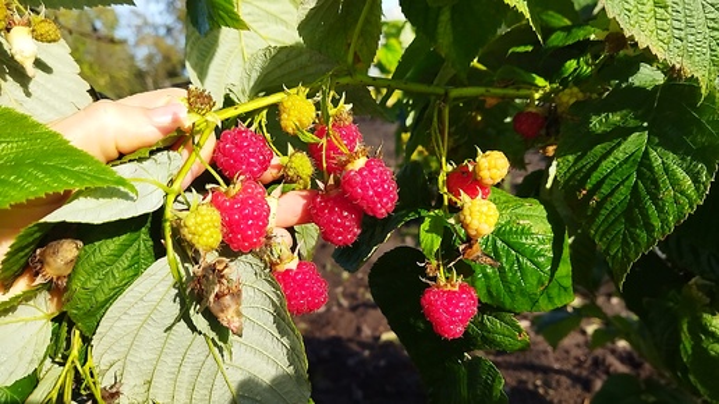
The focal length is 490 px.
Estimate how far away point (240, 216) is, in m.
0.162
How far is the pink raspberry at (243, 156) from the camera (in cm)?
17.1
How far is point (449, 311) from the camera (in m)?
0.186
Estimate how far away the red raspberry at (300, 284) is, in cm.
18.3
